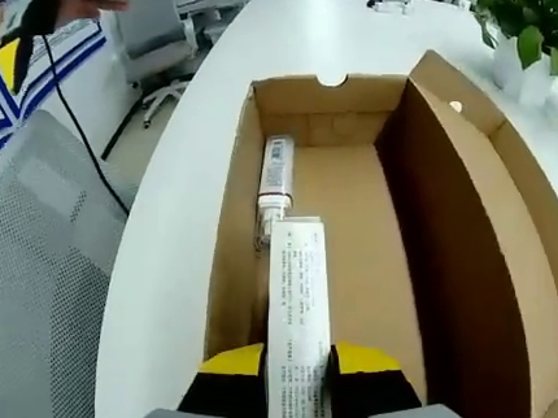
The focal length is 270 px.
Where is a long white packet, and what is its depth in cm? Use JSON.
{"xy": [297, 322], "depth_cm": 11.2}
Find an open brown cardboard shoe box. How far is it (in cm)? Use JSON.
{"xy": [369, 225], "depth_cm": 23.5}
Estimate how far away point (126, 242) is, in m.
0.247
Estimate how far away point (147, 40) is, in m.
1.449
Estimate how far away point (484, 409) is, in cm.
10.3
